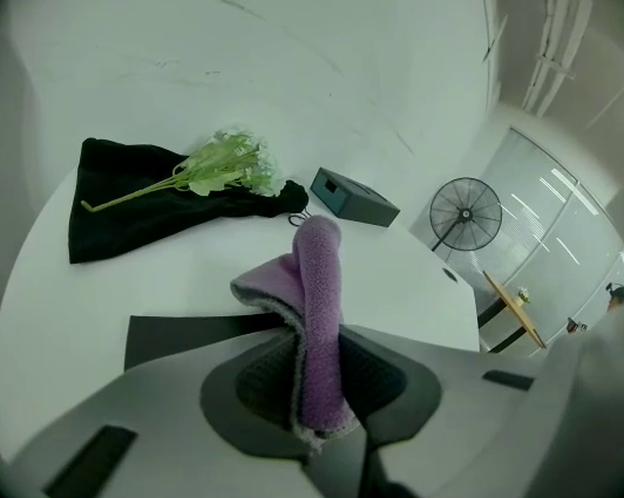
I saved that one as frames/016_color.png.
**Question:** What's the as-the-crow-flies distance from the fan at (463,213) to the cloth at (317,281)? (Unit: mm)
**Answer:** Roughly 2186mm in a straight line.

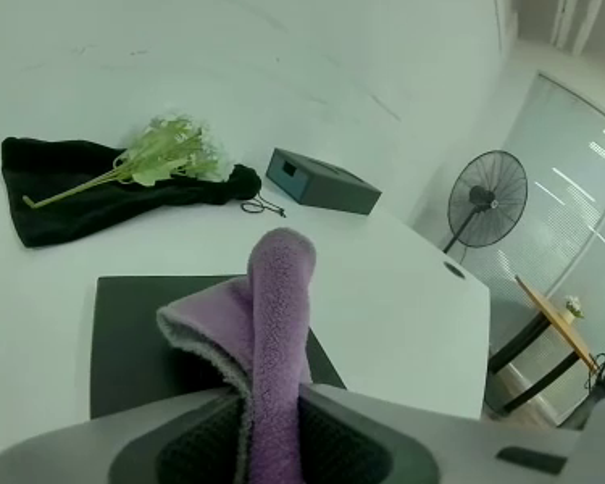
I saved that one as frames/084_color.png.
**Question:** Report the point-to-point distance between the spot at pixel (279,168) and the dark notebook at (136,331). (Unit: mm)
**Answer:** It comes to 461mm.

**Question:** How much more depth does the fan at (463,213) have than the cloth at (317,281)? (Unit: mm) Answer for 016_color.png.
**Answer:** It's 1415mm farther away.

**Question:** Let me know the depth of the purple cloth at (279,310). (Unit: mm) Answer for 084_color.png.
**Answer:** 106mm or so.

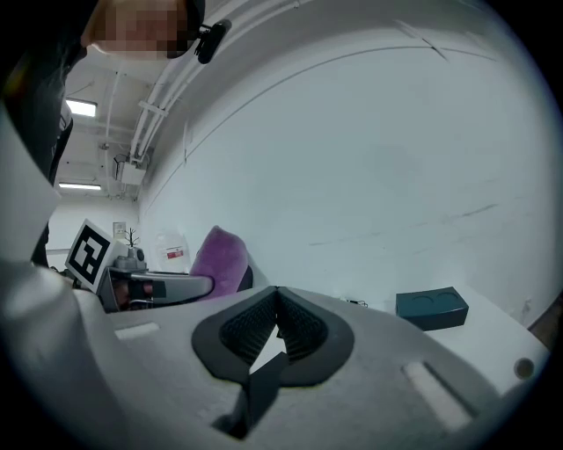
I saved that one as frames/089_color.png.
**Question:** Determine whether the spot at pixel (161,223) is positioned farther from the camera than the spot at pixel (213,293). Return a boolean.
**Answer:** true

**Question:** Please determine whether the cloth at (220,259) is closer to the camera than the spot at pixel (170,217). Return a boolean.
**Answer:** true

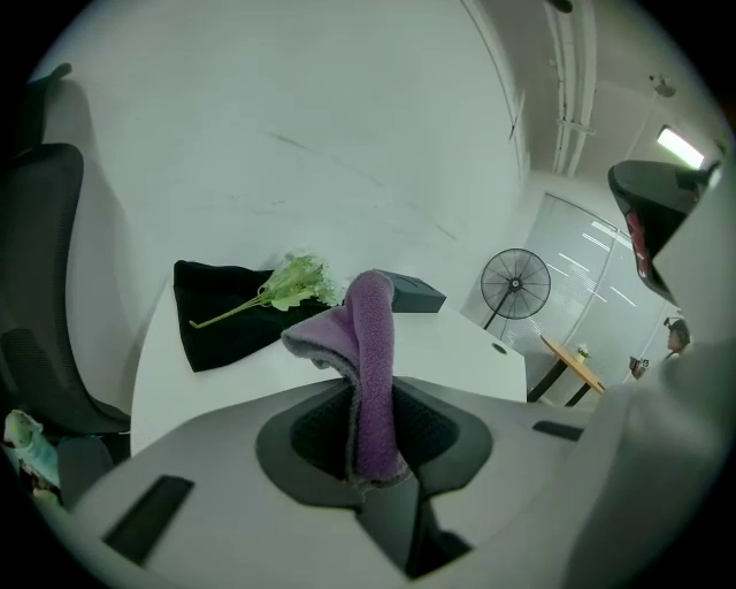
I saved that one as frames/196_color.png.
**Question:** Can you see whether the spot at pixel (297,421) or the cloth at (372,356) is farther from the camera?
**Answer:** The cloth at (372,356), it's more distant.

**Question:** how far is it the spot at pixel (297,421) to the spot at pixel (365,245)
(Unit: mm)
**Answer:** 525mm

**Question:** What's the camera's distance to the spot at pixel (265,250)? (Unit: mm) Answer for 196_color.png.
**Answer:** Estimated at 357mm.

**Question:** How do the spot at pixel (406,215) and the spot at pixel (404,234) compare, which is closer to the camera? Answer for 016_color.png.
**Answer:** I'd say the spot at pixel (404,234).

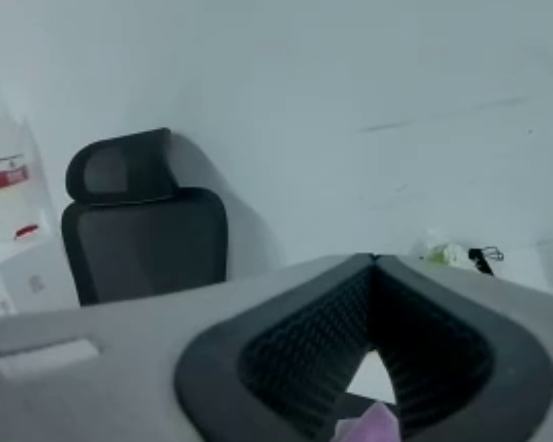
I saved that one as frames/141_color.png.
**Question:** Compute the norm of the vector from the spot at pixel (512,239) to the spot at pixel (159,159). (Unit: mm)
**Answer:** Roughly 781mm.

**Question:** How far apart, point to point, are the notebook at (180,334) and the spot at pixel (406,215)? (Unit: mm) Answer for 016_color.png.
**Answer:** About 1630mm, straight-line.

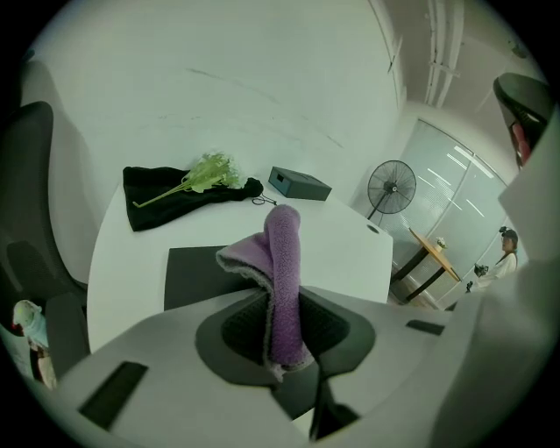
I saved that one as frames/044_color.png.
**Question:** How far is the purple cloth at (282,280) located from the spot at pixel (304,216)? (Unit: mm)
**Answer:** Estimated: 309mm.

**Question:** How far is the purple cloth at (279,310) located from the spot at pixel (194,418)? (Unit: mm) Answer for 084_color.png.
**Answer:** Approximately 57mm.

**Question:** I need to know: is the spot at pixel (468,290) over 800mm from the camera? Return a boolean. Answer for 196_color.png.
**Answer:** true

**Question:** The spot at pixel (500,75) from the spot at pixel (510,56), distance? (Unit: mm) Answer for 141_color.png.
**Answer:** Around 41mm, point to point.

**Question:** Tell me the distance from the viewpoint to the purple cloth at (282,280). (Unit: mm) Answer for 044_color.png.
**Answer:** I'd say 96mm.

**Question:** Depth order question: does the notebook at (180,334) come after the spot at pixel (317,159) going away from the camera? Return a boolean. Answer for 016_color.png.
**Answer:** false

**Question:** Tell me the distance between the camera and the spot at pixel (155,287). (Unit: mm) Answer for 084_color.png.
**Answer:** The spot at pixel (155,287) sits about 150mm away.

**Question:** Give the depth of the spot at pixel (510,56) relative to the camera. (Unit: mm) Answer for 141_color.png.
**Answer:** The spot at pixel (510,56) sits about 392mm away.

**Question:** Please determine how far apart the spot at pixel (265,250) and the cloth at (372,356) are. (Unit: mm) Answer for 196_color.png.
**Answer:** My estimate is 376mm.

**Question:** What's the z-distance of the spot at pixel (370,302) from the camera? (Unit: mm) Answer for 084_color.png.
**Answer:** Around 279mm.

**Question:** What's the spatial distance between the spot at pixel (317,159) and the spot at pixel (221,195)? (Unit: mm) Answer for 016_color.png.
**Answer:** Just about 355mm.

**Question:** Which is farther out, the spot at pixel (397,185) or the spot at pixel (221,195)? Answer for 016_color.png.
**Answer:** The spot at pixel (397,185), I'd say.

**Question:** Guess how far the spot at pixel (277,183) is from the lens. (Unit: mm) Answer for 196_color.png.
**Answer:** 301mm.

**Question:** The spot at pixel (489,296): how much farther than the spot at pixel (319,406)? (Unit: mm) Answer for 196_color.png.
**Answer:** Approximately 1716mm.

